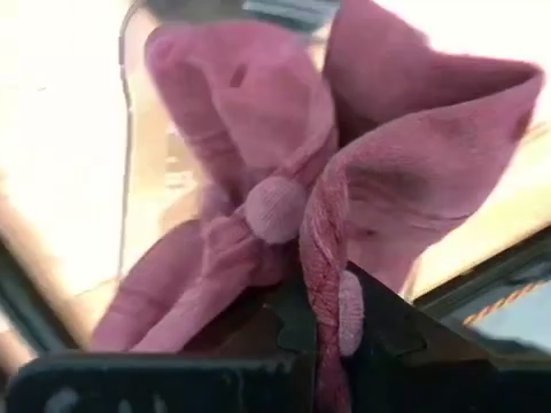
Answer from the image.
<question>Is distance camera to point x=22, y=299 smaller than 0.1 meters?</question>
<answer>no</answer>
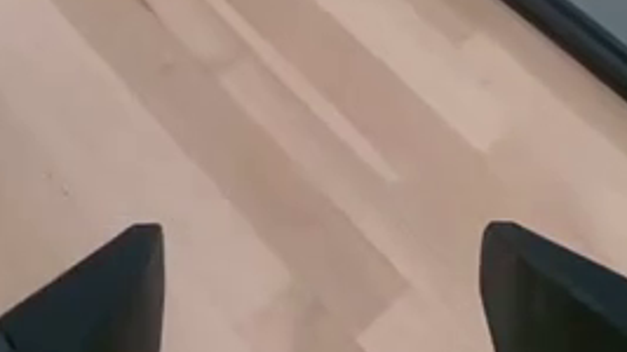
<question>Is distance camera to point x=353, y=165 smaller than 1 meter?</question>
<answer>yes</answer>
